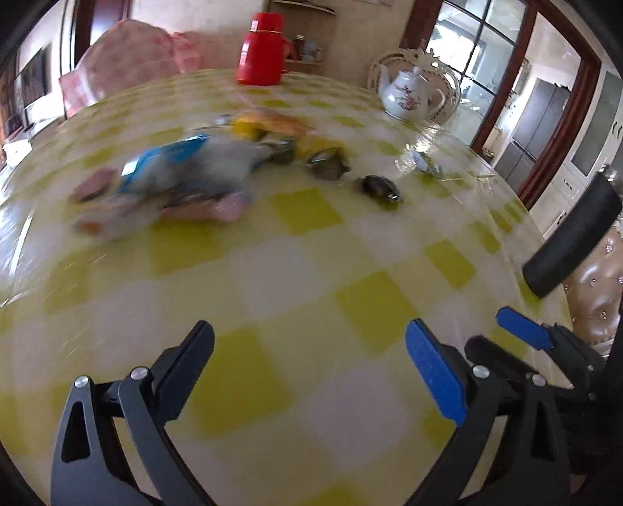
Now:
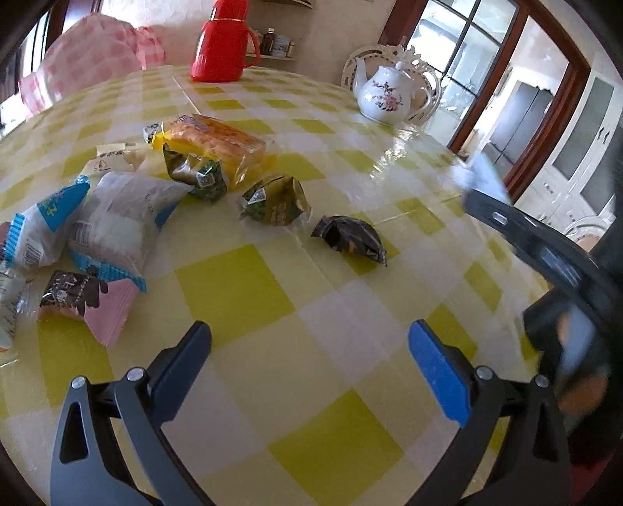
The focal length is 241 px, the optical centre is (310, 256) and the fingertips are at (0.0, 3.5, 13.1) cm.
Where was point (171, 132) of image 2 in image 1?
[249, 119]
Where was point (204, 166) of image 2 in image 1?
[281, 139]
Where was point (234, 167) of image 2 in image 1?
[301, 141]
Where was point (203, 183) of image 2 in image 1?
[284, 147]
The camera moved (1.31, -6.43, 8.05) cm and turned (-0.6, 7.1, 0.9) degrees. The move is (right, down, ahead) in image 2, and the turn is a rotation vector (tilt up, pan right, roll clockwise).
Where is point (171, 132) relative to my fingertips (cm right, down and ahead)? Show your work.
Match in image 1: (249, 119)
Lens distortion: too large to triangulate
Estimated depth ≈ 16.6 cm
Right of the camera ≈ -12.3 cm
Down from the camera ≈ -10.9 cm
Offset = (right, down, depth) - fingertips = (-12.3, -10.9, 16.6) - (0.0, 3.5, 13.1) = (-12.3, -14.4, 3.5) cm
Between the fingers? no
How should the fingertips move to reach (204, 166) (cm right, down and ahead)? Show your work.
Match in image 1: (281, 139)
Lens distortion: too large to triangulate
Estimated depth ≈ 14.4 cm
Right of the camera ≈ -7.2 cm
Down from the camera ≈ -6.1 cm
Offset = (right, down, depth) - fingertips = (-7.2, -6.1, 14.4) - (0.0, 3.5, 13.1) = (-7.2, -9.6, 1.3) cm
Between the fingers? no
